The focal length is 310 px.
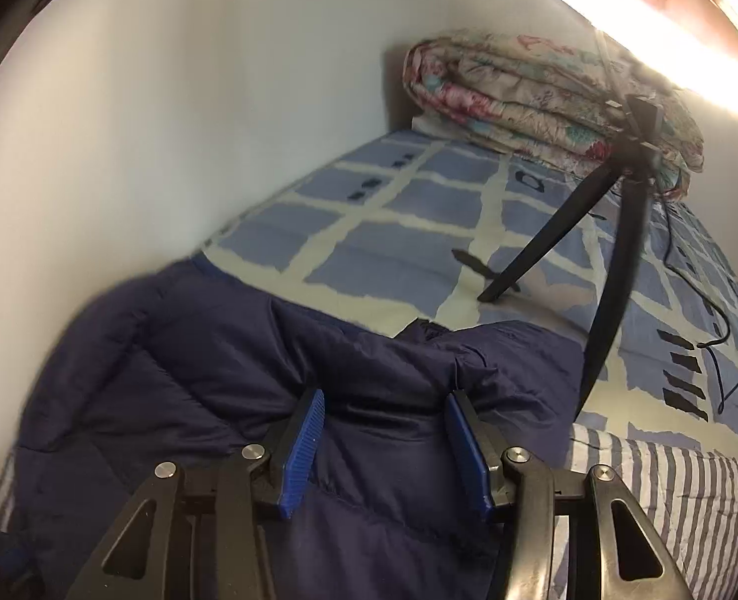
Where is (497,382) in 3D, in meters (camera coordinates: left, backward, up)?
(-0.051, -0.111, -0.033)

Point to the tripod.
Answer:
(611, 278)

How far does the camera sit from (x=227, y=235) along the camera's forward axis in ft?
1.287

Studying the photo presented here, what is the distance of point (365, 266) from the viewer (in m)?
0.317

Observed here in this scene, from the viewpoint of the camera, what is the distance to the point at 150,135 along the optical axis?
22.9 cm

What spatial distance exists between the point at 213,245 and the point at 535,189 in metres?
0.532

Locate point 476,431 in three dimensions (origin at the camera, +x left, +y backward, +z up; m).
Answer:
(-0.033, -0.083, -0.040)

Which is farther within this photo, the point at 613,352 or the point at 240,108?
the point at 240,108

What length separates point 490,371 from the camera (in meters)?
0.114

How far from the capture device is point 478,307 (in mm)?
265

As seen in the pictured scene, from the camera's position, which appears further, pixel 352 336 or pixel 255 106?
pixel 255 106

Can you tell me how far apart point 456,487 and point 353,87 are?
2.426 feet

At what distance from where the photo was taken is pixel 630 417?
168mm

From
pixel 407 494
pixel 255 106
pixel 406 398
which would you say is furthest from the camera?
pixel 255 106

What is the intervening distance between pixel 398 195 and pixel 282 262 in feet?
0.699

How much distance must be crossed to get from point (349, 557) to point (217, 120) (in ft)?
1.439

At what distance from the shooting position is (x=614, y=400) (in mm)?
183

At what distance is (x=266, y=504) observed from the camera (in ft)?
0.190
